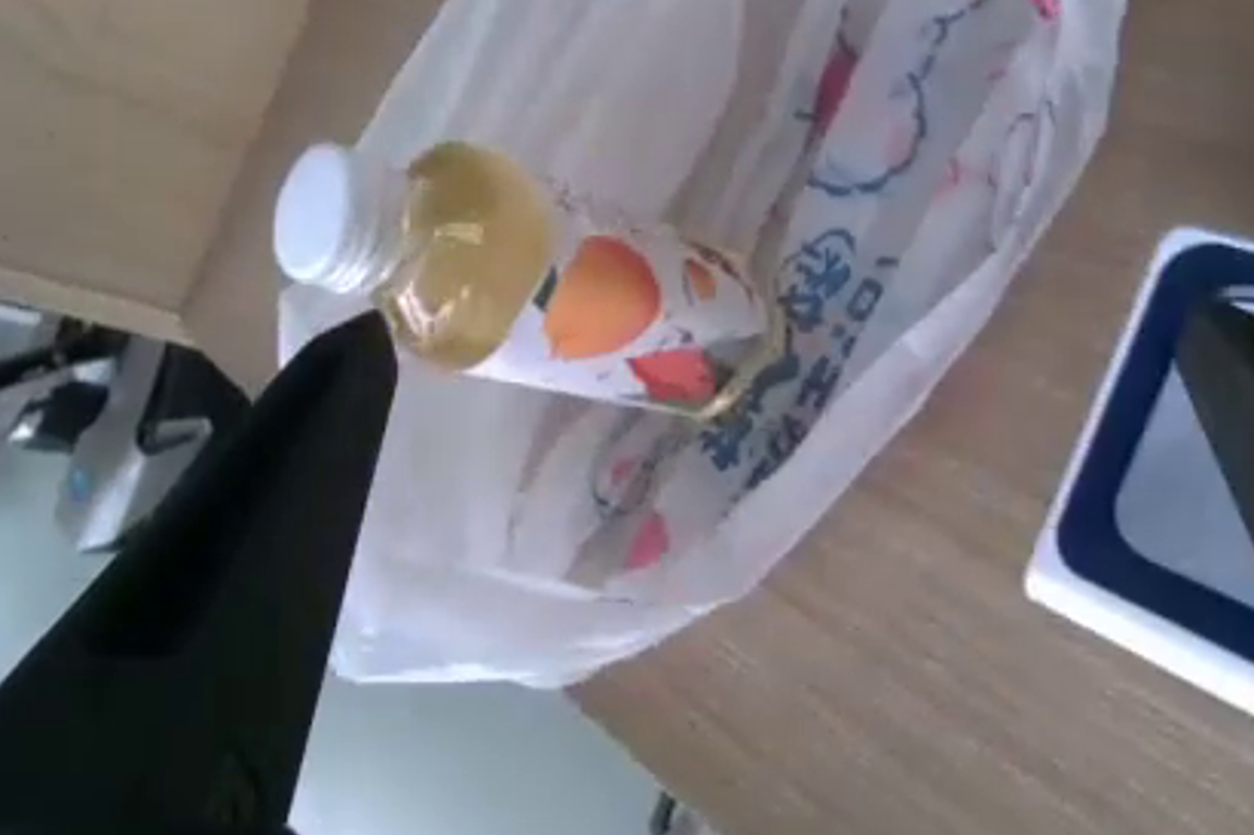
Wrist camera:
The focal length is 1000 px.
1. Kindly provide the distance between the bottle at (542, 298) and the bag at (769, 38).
7.0in.
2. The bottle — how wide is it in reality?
2.4in.
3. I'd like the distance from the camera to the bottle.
11.6in.
